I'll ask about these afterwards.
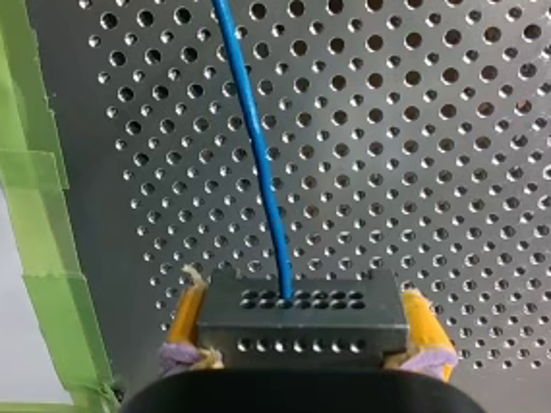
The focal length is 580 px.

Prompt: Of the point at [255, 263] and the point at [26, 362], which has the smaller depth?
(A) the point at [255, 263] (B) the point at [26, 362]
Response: A

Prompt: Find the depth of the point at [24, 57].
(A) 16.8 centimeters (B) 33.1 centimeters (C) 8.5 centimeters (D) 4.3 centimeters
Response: B

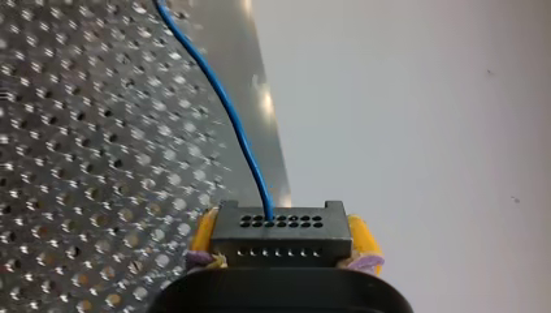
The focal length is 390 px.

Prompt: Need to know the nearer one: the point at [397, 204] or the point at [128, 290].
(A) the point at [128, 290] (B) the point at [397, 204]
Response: A

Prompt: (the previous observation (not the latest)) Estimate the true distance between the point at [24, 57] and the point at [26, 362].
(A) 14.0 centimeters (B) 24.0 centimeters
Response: B

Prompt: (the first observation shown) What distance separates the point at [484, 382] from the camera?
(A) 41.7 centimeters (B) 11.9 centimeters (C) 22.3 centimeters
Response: A

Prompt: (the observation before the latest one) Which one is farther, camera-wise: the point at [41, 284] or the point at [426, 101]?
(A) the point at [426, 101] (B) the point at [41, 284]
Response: B

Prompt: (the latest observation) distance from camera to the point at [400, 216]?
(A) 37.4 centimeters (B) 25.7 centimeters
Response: A

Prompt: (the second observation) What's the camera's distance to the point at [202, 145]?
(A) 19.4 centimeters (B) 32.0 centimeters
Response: B

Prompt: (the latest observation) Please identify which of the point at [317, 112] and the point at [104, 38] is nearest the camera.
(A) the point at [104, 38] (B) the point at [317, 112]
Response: A

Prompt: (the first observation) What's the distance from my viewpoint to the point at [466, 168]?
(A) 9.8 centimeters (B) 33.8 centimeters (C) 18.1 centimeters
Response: B

